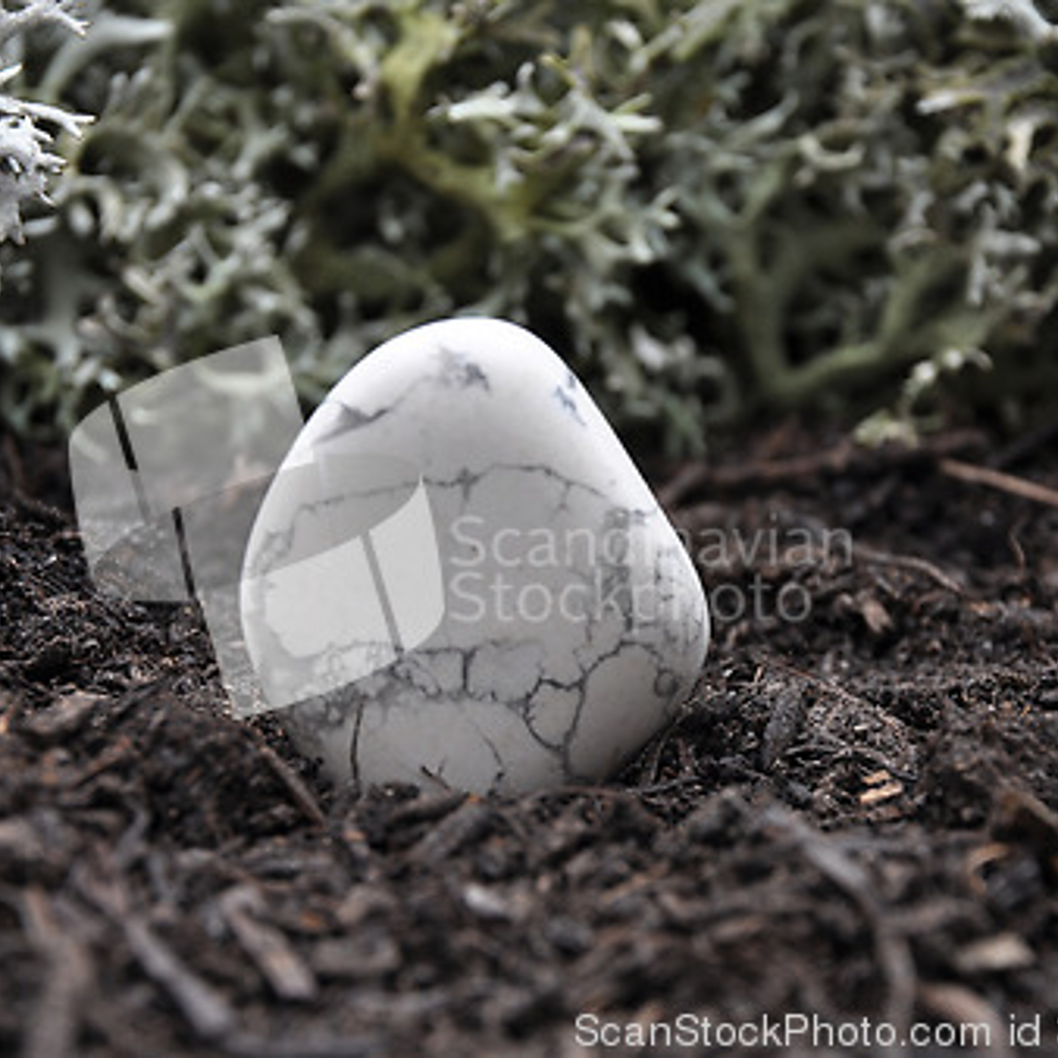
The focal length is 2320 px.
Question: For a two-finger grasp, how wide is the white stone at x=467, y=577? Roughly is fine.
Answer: A gripper closing on the white stone at x=467, y=577 needs an opening of about 1in.

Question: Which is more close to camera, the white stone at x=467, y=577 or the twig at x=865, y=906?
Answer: Comparing the white stone at x=467, y=577 and the twig at x=865, y=906, the smaller distance from the camera belongs to the twig.

